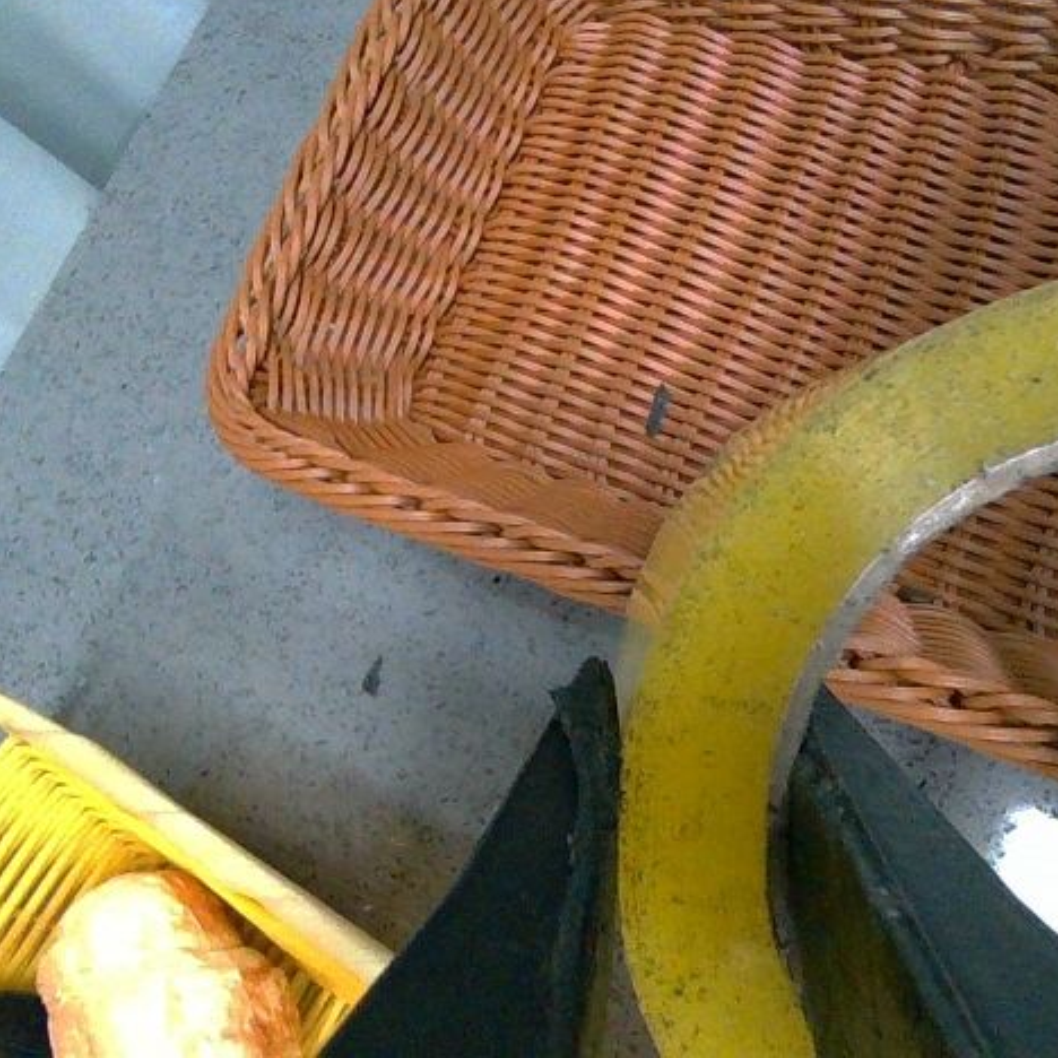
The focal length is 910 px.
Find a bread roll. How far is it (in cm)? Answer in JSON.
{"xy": [148, 973], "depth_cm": 22.4}
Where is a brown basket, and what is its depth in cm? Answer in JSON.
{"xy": [595, 211], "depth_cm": 30.2}
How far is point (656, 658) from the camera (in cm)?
8.4
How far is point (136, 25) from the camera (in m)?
0.385
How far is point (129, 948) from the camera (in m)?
0.229
